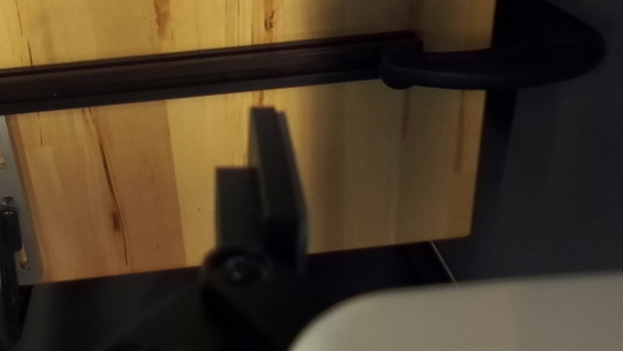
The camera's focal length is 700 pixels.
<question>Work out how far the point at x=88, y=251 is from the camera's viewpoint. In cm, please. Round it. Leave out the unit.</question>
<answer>44</answer>
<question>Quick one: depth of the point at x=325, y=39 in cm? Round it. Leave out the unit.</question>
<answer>40</answer>
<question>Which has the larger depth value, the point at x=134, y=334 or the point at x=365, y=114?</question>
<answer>point at x=365, y=114</answer>
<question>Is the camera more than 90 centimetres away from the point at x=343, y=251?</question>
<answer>No</answer>
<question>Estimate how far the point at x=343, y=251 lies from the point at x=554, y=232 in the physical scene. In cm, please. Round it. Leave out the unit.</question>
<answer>15</answer>
